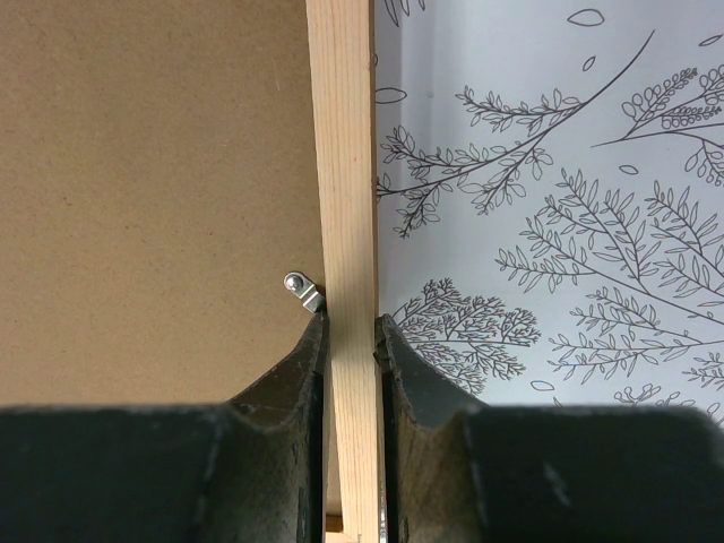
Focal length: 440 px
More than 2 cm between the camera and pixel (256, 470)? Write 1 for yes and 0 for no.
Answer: 1
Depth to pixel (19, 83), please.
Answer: 13.2 cm
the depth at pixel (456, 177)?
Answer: 13.8 cm
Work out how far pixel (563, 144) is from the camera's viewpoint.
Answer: 13.1 cm
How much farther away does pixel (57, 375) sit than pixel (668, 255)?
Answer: 4.0 cm
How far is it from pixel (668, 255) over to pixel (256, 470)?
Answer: 15.0 cm
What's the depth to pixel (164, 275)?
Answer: 15.6 cm
